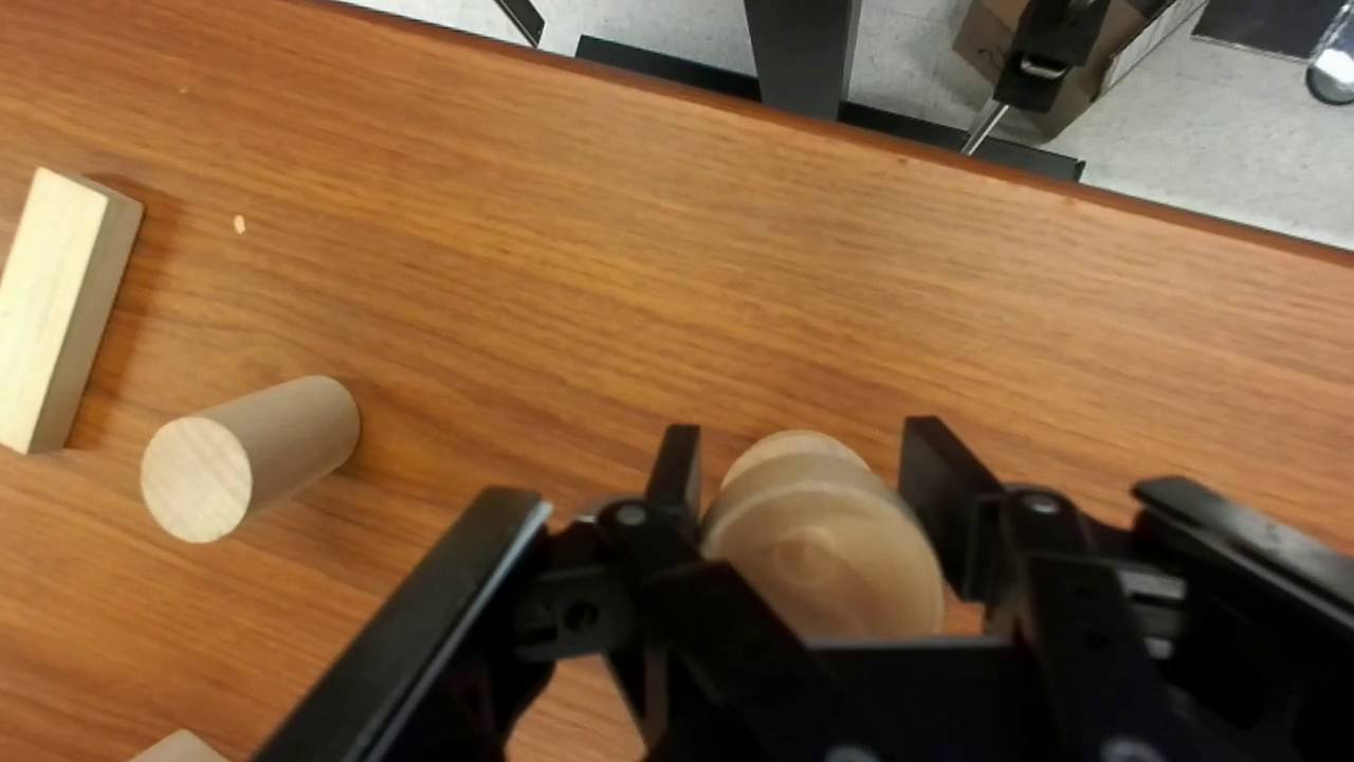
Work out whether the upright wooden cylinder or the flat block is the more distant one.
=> flat block
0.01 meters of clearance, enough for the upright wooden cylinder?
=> no
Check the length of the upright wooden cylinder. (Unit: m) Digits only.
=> 0.067
